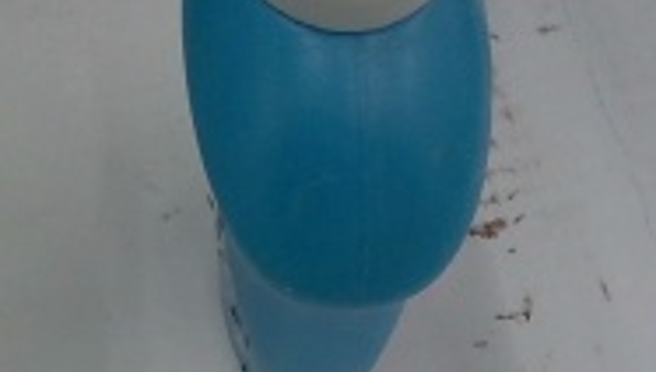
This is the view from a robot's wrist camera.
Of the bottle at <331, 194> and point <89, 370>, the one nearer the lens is the bottle at <331, 194>.
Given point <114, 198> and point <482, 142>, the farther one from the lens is point <114, 198>.
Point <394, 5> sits 11.1 centimeters from the camera.
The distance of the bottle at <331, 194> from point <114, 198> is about 18.5 centimeters.
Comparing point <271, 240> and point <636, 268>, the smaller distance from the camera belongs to point <271, 240>.
